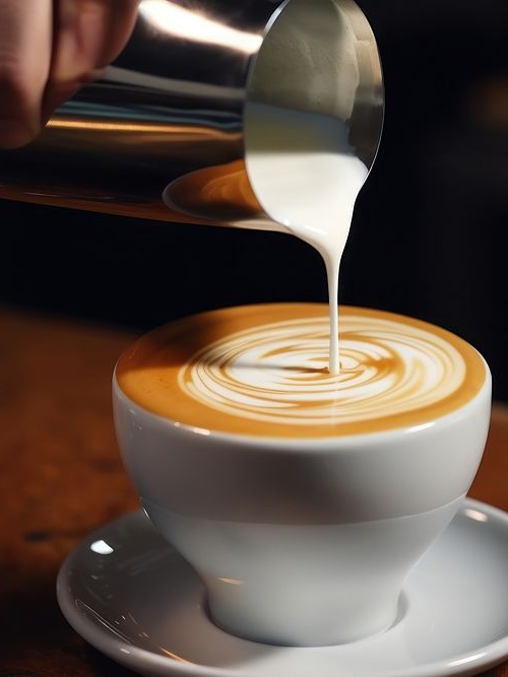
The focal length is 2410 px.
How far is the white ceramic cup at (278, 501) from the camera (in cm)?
58.9
